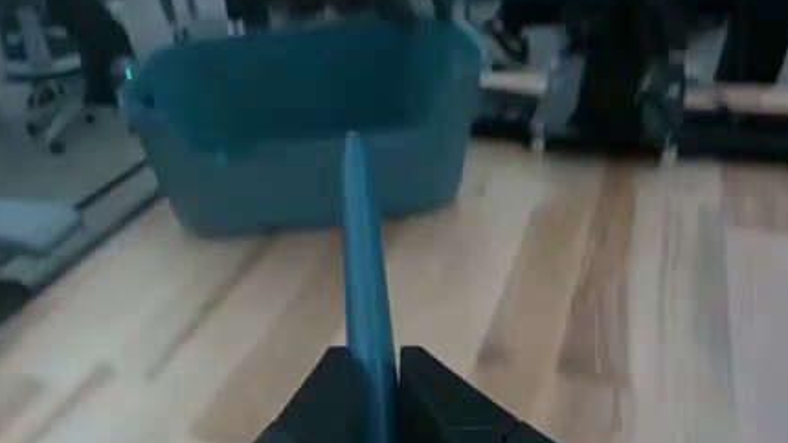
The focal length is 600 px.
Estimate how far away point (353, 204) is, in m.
0.139
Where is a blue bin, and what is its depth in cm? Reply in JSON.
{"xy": [245, 105], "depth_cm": 58.2}
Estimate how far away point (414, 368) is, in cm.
9.4
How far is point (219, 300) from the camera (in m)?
0.427
